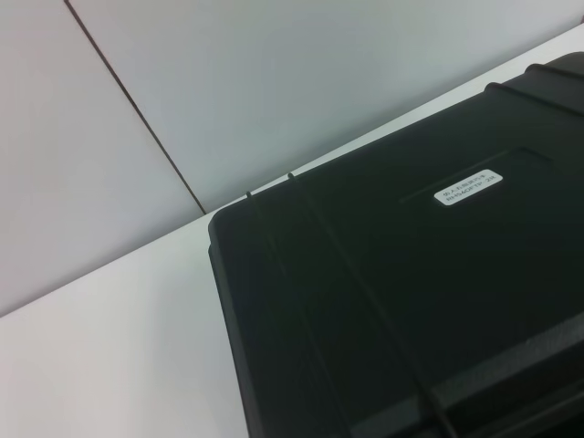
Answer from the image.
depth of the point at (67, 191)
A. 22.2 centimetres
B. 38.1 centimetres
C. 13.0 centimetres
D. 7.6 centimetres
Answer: B
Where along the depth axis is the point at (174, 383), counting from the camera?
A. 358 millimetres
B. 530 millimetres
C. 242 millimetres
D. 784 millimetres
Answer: A
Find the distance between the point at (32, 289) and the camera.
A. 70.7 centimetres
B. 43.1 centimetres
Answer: B
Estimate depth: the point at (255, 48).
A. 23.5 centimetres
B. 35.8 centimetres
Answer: B
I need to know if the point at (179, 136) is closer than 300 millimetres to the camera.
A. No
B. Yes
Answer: A
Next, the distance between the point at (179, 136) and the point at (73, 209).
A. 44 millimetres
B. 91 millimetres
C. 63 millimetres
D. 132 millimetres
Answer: B
